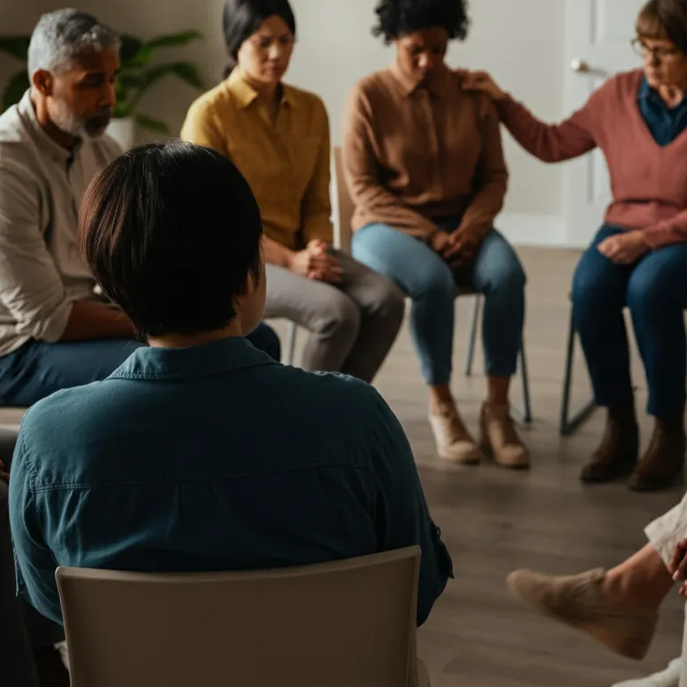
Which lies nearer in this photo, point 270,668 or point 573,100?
point 270,668

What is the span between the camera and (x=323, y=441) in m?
1.34

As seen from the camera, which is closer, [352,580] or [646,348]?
[352,580]

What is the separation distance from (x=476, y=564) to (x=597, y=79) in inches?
128

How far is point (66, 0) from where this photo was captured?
657 cm

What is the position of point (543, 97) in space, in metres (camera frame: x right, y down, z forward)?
(0.91, -1.12, 5.86)

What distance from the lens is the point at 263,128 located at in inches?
137

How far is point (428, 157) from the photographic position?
367 centimetres

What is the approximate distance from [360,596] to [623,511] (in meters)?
1.99

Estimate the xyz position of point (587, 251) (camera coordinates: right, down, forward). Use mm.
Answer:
(667, -251, 3543)

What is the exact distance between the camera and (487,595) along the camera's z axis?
9.12 ft

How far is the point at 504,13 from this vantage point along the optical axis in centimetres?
583

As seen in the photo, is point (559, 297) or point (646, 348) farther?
point (559, 297)

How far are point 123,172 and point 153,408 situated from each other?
0.25 m

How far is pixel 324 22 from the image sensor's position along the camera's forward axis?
20.0 feet

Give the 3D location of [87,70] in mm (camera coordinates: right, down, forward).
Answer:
(-541, -577, 2730)

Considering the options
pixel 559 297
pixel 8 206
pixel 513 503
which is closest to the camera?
pixel 8 206

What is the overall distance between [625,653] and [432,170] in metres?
1.78

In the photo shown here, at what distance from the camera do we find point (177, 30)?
6.40m

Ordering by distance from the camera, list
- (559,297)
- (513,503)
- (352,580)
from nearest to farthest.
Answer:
(352,580), (513,503), (559,297)

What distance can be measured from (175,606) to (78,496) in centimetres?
16

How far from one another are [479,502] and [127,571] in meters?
2.02

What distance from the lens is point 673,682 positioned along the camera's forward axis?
2.32 m
